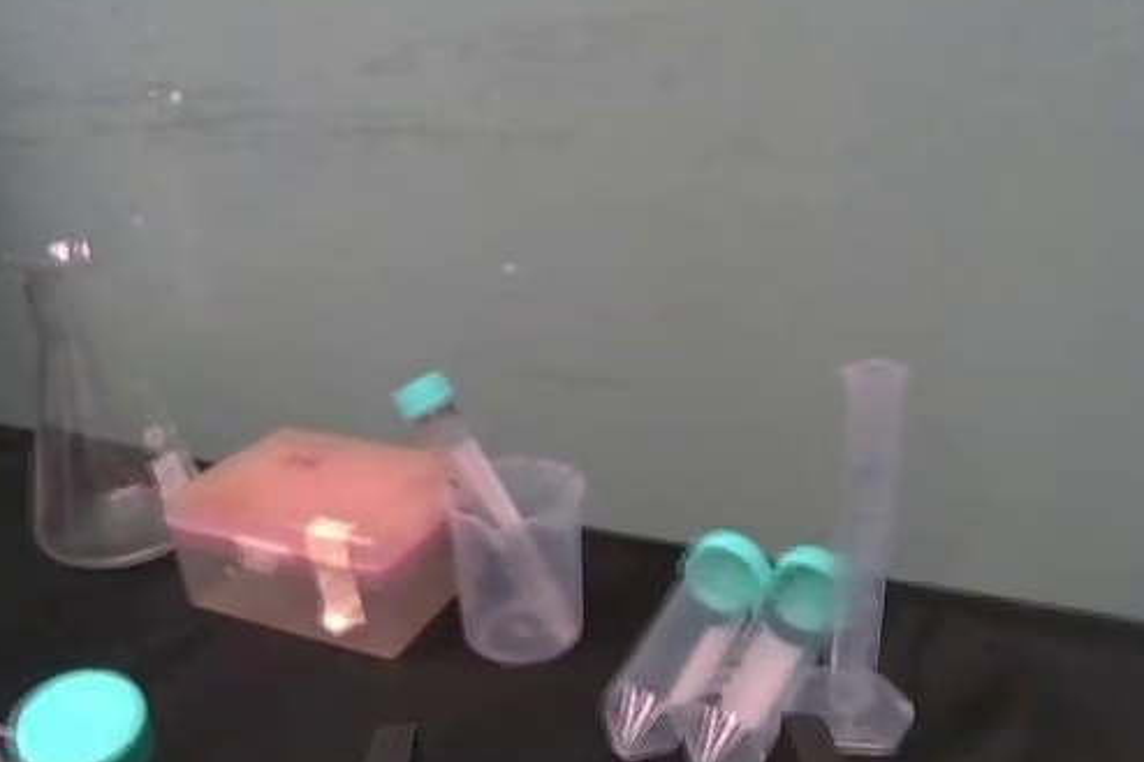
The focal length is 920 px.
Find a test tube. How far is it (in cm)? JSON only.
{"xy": [726, 577], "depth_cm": 39.1}
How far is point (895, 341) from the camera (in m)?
0.645
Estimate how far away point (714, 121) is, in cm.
63.4
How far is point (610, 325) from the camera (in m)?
0.733
